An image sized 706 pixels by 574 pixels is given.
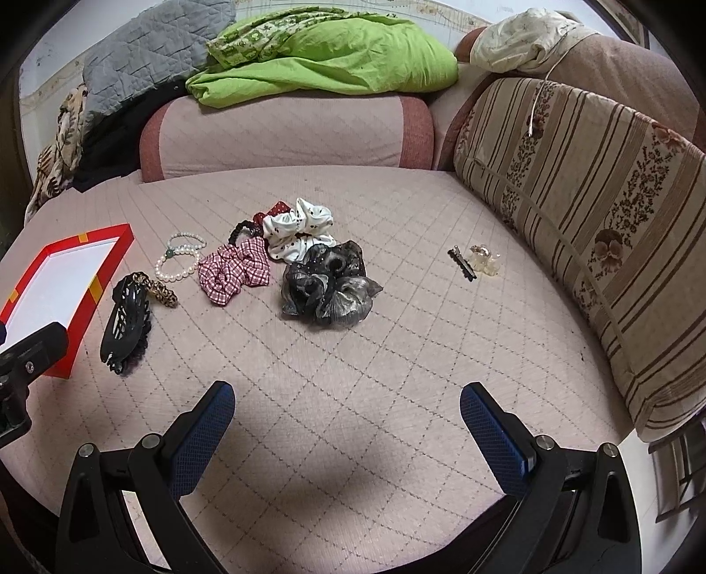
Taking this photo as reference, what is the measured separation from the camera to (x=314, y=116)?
1.711ft

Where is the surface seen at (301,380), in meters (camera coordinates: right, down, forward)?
(-0.039, 0.063, 0.219)

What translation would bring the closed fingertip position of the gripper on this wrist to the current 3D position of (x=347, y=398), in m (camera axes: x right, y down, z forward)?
(-0.002, 0.039, 0.082)

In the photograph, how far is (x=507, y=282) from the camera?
33.0 cm

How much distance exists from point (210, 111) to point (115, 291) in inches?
20.87

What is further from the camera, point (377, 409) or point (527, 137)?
point (527, 137)

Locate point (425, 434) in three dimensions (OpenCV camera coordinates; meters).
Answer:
(0.061, 0.103, 0.192)

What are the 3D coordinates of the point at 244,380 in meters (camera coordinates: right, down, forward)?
(-0.089, 0.064, 0.213)

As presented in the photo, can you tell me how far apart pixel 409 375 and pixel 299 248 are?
188 millimetres

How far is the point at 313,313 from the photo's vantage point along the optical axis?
9.47 inches

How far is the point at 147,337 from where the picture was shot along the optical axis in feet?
0.74

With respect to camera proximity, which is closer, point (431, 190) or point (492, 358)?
point (492, 358)

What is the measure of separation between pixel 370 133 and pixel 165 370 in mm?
634

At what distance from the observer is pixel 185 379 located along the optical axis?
0.668ft

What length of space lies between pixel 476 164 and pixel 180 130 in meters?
0.72

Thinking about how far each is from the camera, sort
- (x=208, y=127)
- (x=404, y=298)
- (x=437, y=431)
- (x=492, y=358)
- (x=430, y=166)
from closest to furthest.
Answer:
(x=437, y=431)
(x=492, y=358)
(x=404, y=298)
(x=208, y=127)
(x=430, y=166)

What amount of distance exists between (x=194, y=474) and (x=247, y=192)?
0.48m

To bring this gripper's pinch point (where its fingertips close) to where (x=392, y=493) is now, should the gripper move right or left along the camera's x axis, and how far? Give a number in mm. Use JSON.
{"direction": "right", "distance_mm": 32}

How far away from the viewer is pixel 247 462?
6.56 inches

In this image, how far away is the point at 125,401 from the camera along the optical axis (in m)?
0.17

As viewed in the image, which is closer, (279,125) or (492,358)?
(492,358)

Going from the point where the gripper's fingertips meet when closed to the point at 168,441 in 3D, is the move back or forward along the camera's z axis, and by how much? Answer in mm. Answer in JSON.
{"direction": "back", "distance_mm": 67}

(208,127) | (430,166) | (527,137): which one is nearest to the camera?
(527,137)

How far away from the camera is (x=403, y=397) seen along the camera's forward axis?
0.699 ft

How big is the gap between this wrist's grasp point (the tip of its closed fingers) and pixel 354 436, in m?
0.09

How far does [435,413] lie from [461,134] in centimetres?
67.3

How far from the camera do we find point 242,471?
0.530ft
